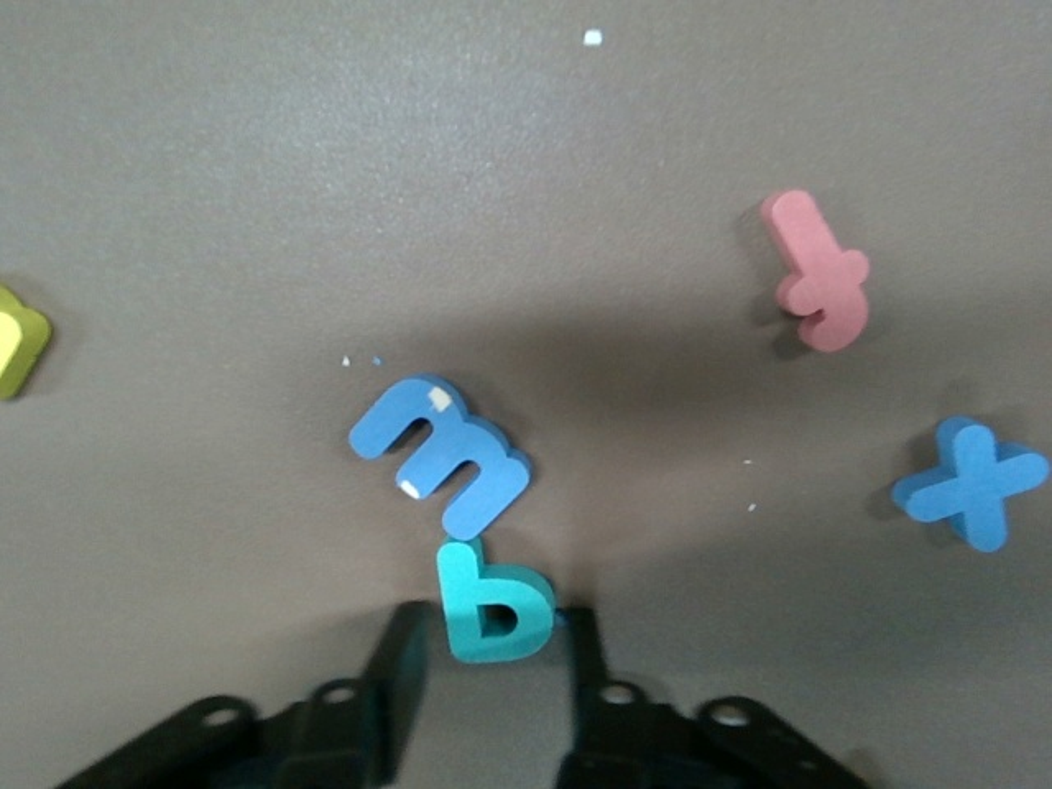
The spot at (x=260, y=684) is 0.0 cm above the tabletop.
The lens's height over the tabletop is 13.8 cm.
